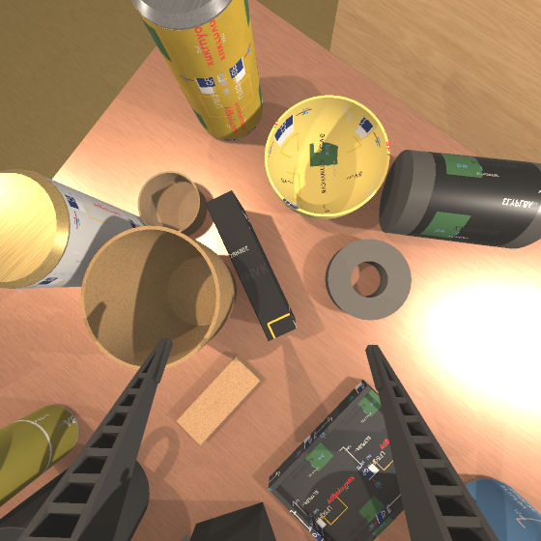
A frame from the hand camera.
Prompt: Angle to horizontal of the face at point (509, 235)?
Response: Approximately 59 deg.

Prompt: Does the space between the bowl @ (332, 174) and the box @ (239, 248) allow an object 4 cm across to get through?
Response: Nope.

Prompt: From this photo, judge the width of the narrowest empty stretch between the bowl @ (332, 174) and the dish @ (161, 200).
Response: Approximately 7 cm.

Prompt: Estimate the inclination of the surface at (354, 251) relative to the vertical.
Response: Approximately 90 deg.

